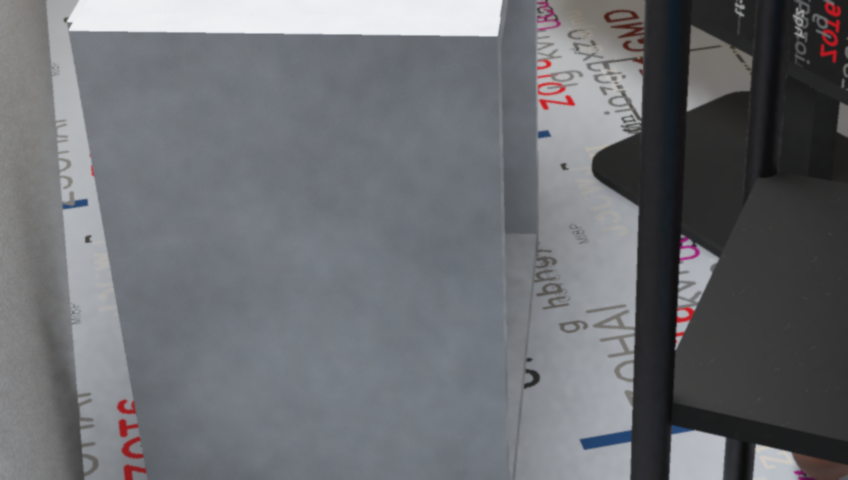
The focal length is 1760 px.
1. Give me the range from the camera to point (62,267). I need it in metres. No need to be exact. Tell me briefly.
Measured from the camera, point (62,267) is 1.14 meters away.
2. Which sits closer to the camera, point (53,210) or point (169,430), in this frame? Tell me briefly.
Between point (53,210) and point (169,430), the one more in the foreground is point (169,430).
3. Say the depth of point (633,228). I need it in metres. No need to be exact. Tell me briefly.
In camera coordinates, point (633,228) has a depth of 1.21 meters.
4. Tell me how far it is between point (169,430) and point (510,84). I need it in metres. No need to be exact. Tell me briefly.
The distance from point (169,430) to point (510,84) is 0.33 meters.
